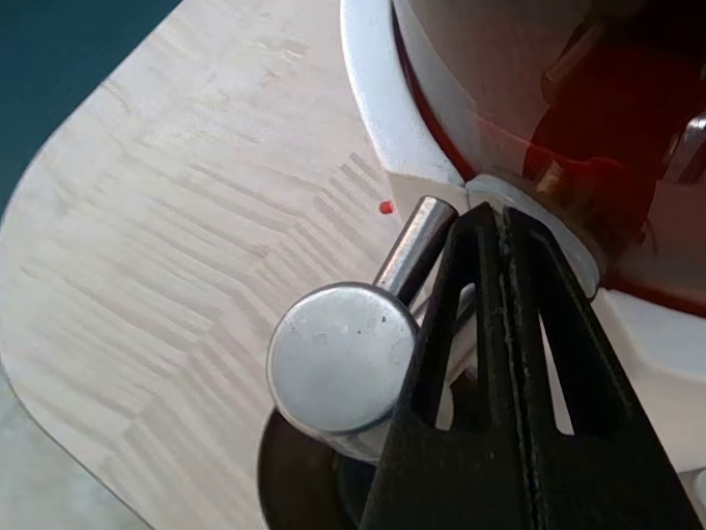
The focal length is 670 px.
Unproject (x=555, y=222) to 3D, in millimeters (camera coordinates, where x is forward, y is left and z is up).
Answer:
(121, -38, 8)

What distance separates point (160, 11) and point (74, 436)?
654 mm

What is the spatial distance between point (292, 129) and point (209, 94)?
6.9cm

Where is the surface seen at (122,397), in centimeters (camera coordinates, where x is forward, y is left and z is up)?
(40.4, 13.1, -7.6)

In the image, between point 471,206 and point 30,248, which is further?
point 30,248

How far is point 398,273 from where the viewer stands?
0.116m

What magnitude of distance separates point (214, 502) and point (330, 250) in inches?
6.02

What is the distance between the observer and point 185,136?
1.509ft

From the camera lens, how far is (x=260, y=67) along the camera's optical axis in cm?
46.6

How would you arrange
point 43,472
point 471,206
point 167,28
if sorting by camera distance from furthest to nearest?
1. point 43,472
2. point 167,28
3. point 471,206

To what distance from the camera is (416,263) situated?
11.7 centimetres

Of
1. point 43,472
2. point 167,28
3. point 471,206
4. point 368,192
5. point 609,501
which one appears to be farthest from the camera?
point 43,472

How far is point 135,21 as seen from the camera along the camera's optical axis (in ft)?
2.947

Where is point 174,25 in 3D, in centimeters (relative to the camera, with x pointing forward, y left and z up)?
(49.6, 12.6, 17.3)

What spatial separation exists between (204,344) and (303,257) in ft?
0.250

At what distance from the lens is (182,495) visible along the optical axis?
1.232ft

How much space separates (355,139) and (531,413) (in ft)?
1.186

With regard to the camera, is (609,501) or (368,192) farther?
(368,192)

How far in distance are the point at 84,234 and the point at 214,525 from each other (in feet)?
0.669

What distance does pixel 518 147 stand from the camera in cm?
11.9

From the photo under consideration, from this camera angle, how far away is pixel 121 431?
15.63 inches

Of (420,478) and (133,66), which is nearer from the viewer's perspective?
(420,478)

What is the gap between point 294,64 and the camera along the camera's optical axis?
1.509 ft
